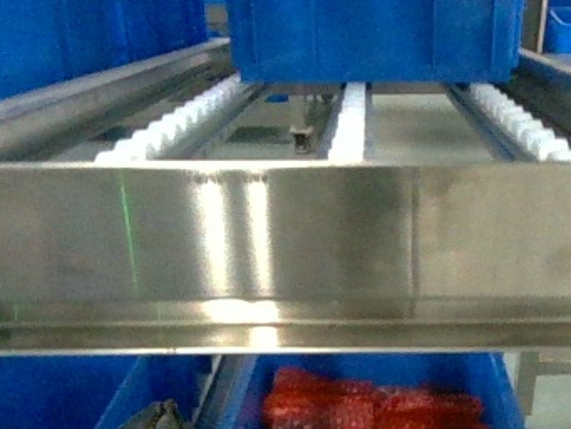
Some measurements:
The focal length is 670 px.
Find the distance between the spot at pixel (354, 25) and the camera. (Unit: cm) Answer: 77.2
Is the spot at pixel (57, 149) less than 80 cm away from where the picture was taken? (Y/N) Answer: Y
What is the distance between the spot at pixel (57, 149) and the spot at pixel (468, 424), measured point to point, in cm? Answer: 61.5
